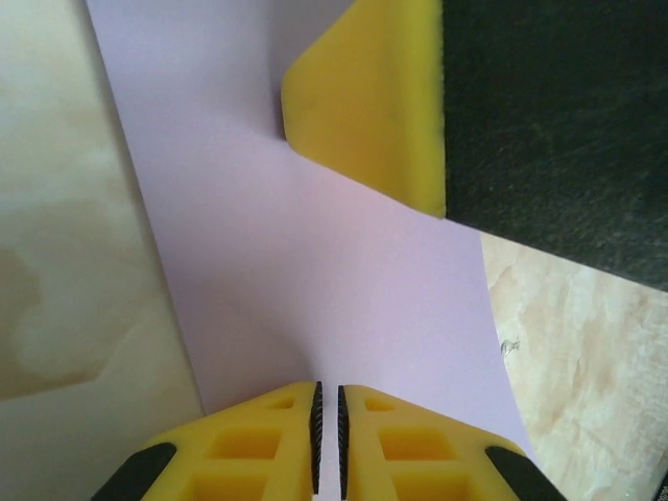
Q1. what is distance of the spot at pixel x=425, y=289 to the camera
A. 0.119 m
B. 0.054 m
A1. A. 0.119 m

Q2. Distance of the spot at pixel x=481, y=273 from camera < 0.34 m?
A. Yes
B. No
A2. A. Yes

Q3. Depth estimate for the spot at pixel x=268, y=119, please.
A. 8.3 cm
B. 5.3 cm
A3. A. 8.3 cm

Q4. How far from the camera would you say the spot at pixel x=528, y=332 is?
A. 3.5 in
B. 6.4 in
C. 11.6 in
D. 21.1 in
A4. B. 6.4 in

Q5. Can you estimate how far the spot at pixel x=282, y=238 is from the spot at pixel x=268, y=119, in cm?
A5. 2.5 cm.

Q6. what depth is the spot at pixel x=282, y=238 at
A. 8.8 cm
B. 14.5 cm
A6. A. 8.8 cm

